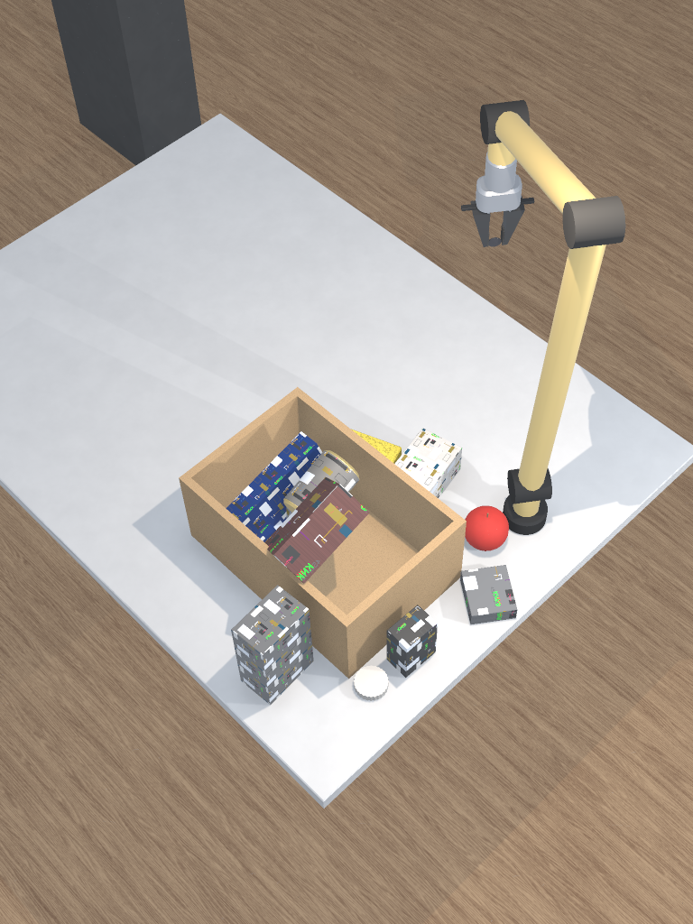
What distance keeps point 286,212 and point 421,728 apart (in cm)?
117.8

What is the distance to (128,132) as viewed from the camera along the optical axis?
393.2 cm

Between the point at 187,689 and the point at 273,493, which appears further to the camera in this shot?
the point at 187,689

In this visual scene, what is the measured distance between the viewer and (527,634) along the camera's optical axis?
3.06 metres

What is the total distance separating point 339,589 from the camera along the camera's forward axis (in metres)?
2.14

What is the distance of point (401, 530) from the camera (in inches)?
85.66

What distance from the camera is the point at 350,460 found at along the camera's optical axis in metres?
2.16

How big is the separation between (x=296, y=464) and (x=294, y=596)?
0.708ft

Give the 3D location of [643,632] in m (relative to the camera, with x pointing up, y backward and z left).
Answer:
(-0.400, -3.061, -0.698)

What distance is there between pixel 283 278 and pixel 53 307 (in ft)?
1.47

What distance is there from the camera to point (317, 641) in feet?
6.73

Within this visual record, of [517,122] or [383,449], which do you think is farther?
[383,449]

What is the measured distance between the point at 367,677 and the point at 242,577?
272 millimetres

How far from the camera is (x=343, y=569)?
216.0cm

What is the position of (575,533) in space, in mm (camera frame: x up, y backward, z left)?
(-121, -2195, -385)

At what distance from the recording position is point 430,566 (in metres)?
2.02

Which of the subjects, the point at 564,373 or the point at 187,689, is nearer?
the point at 564,373
